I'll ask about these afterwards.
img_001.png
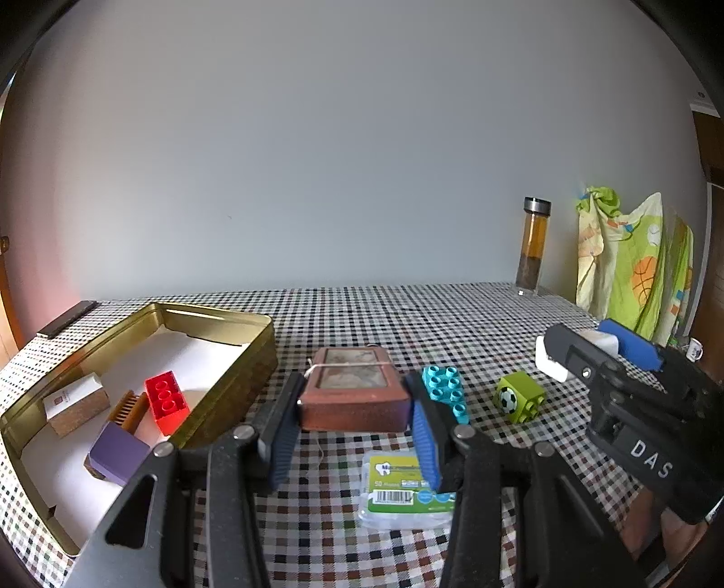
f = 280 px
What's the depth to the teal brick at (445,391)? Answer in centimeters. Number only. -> 19.9
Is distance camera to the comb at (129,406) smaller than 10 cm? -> no
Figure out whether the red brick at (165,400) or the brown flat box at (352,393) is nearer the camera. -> brown flat box
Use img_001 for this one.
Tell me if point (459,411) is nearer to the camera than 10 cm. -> no
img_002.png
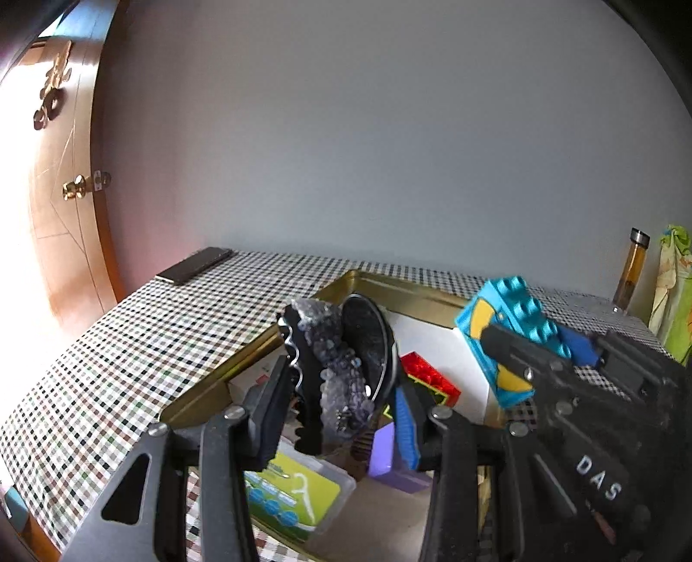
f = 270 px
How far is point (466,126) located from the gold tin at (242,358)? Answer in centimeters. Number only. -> 48.8
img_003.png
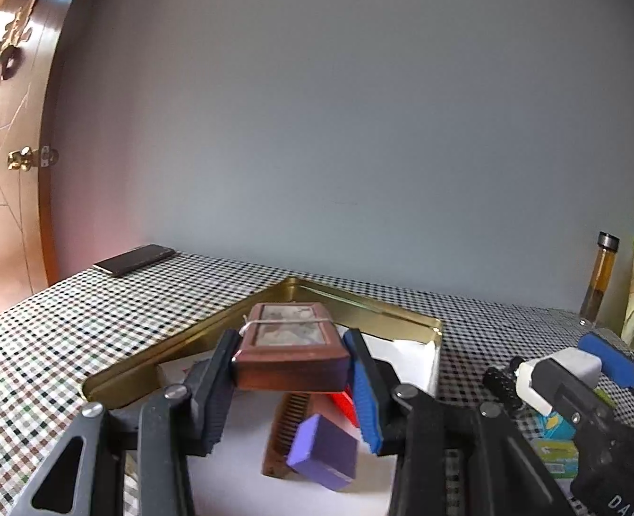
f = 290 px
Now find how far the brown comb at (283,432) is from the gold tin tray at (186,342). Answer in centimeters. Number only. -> 10.8
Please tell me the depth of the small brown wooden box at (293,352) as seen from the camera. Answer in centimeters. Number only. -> 9.7
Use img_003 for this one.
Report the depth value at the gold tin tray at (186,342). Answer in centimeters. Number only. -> 21.2
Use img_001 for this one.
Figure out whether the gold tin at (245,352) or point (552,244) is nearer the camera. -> gold tin at (245,352)
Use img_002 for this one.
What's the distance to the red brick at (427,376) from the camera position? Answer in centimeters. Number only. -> 20.8
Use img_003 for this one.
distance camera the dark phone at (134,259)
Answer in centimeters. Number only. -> 43.5
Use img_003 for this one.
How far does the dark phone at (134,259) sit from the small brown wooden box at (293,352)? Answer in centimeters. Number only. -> 46.0
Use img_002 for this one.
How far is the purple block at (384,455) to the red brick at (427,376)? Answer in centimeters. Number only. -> 9.3
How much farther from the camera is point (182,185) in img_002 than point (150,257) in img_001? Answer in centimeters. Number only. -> 6.8
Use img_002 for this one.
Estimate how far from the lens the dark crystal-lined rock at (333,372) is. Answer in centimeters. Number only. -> 10.0
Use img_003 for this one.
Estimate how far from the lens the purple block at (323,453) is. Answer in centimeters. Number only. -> 13.6
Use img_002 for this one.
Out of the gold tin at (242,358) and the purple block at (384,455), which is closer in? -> purple block
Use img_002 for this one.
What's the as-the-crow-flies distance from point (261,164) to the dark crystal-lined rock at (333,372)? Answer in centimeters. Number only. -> 48.3
